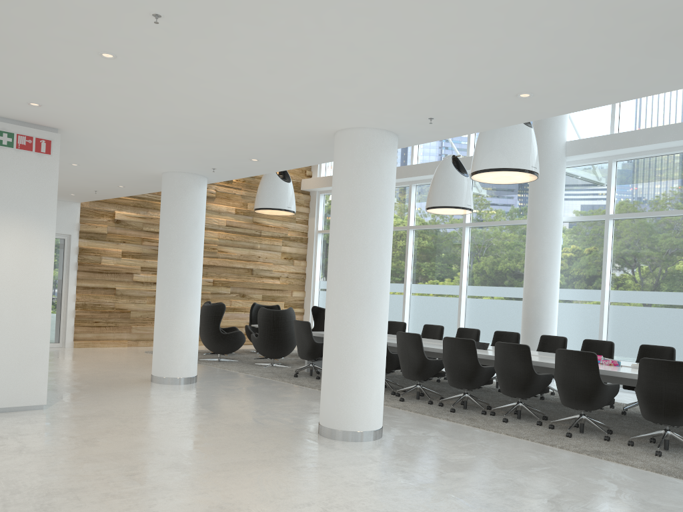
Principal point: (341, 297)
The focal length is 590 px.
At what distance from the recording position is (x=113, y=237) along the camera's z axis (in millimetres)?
13079

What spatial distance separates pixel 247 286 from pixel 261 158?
820 centimetres

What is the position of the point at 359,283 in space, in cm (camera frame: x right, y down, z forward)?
(18, -13, 583)

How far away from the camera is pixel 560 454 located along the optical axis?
5782 mm

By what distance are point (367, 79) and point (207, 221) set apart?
10.6 metres

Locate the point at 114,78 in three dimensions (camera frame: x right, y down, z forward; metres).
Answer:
(-1.85, -1.78, 4.81)

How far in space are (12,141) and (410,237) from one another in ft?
31.7

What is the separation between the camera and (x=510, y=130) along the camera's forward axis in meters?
7.39

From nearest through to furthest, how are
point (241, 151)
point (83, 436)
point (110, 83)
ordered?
point (110, 83) < point (83, 436) < point (241, 151)

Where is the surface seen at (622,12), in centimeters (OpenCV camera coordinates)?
(157, -159, 330)

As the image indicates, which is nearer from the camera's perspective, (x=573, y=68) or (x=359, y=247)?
(x=573, y=68)

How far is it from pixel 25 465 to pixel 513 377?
17.2 ft

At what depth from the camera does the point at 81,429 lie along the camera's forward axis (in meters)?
5.73

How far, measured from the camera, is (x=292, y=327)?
11056 millimetres

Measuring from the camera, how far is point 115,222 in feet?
43.0

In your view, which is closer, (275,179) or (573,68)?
(573,68)

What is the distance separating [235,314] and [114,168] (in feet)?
22.9

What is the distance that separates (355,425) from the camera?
5835 mm

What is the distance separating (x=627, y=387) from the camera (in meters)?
8.01

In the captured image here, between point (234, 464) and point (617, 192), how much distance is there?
924cm

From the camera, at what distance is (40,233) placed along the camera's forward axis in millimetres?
6425

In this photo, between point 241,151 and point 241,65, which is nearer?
point 241,65

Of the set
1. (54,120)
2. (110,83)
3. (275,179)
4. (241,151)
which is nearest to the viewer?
(110,83)
